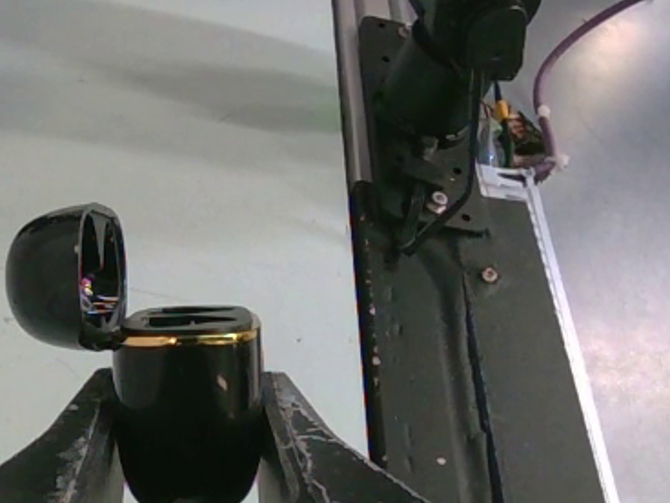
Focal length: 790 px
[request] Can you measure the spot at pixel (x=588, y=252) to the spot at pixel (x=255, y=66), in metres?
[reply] 0.251
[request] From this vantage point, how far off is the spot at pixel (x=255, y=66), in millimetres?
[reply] 546
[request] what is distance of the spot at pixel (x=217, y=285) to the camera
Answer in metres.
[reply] 0.422
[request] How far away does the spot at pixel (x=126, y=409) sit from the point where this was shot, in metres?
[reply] 0.108
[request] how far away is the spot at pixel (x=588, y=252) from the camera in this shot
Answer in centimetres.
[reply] 53.5
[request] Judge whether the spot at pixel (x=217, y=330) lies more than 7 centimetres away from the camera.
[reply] Yes
